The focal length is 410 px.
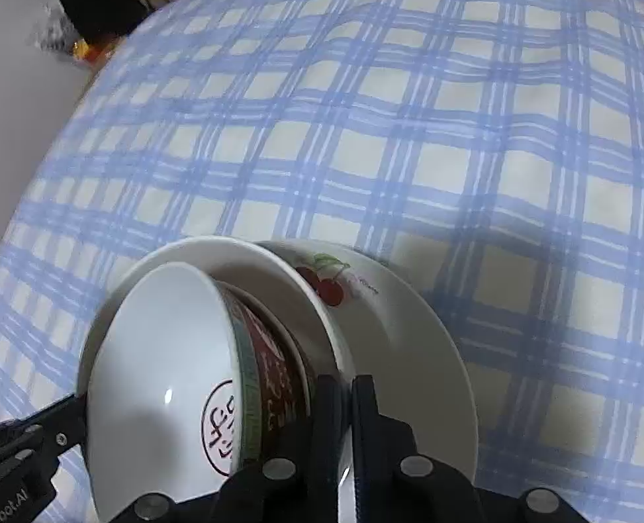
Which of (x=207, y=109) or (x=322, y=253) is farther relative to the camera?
(x=207, y=109)

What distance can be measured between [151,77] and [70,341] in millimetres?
269

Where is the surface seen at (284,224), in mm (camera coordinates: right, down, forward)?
(-22, -22, 237)

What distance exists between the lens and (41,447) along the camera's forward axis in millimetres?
116

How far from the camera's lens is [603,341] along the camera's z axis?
159 millimetres

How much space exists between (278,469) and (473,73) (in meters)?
0.259

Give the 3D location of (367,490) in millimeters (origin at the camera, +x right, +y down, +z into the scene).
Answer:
(9, 46, 72)

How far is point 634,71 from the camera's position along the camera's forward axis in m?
0.198

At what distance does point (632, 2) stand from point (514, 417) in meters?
0.352

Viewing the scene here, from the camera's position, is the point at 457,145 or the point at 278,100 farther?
the point at 278,100

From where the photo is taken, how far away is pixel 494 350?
176mm

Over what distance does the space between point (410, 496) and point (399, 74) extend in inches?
10.02

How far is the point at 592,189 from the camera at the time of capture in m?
0.184

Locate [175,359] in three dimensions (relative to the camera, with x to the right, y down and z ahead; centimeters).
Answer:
(-6.2, 4.0, 16.0)

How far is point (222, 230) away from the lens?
25.2cm

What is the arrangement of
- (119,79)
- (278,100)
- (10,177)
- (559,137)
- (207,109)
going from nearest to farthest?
(559,137), (278,100), (207,109), (119,79), (10,177)

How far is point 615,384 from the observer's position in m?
0.150

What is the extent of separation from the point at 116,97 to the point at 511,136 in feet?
1.266

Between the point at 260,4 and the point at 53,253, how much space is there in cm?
31.9

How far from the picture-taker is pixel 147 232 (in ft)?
0.910

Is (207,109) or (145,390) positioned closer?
(145,390)

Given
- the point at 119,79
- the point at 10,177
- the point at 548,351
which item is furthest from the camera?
the point at 10,177

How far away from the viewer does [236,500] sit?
0.213 feet
